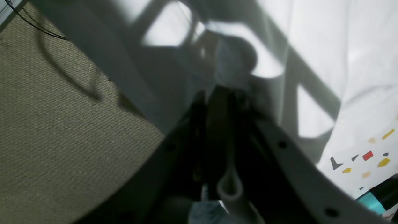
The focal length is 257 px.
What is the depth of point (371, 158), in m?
0.23
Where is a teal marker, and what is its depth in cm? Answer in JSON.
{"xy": [381, 196], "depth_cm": 24.3}
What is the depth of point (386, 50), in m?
0.19
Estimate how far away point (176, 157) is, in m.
0.08
